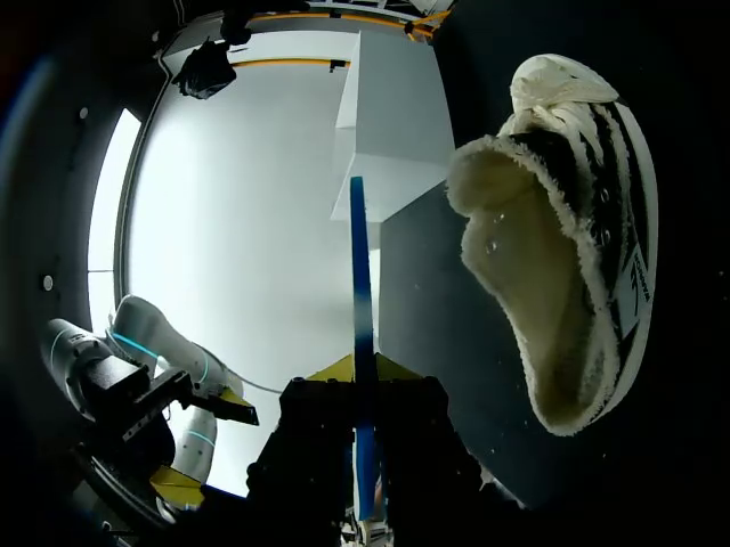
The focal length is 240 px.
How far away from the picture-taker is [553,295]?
4.45 inches

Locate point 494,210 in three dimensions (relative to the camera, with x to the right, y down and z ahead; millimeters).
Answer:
(69, -33, 114)

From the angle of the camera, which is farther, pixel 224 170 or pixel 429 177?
pixel 224 170

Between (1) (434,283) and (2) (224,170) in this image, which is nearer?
(1) (434,283)

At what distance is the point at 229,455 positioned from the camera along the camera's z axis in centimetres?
126.3

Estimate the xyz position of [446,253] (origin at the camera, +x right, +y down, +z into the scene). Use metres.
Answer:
(0.113, -0.025, 0.329)

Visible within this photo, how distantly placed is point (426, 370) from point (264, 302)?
126.2 centimetres

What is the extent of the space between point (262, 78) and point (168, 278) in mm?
1623

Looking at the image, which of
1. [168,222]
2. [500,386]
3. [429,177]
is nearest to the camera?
[500,386]

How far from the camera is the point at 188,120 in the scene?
1.179 m

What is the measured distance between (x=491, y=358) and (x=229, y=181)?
5.343 feet

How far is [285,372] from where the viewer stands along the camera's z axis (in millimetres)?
1447

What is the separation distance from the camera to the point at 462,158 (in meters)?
0.081

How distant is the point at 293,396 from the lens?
0.071 m

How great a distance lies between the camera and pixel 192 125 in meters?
1.192

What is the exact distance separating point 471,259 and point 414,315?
33.6 centimetres

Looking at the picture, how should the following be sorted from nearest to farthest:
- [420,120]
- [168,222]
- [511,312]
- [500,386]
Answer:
[511,312] < [500,386] < [420,120] < [168,222]

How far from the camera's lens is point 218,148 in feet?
4.138

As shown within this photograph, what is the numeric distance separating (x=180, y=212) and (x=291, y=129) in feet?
3.089

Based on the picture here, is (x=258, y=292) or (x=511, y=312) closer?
(x=511, y=312)

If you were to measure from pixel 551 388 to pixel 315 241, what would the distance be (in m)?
1.432

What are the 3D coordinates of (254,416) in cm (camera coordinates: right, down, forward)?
(-9.2, 12.1, 15.7)

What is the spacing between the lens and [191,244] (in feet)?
4.165
